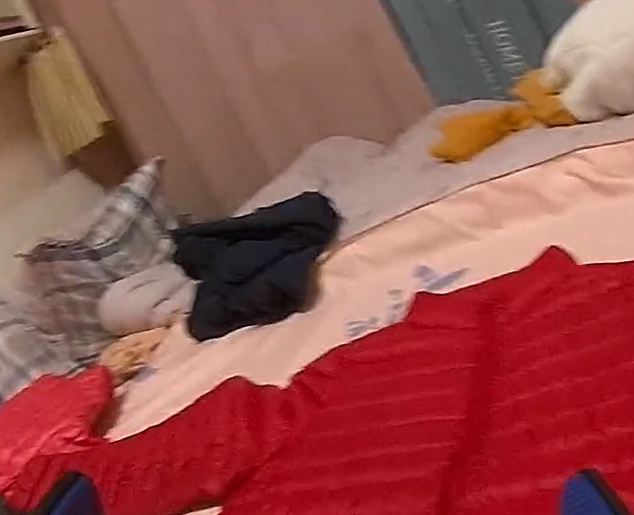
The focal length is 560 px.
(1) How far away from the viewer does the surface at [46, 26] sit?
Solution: The depth is 178.5 cm.
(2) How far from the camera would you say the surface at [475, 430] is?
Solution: Roughly 38.4 cm.
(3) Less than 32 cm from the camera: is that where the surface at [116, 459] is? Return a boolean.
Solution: False
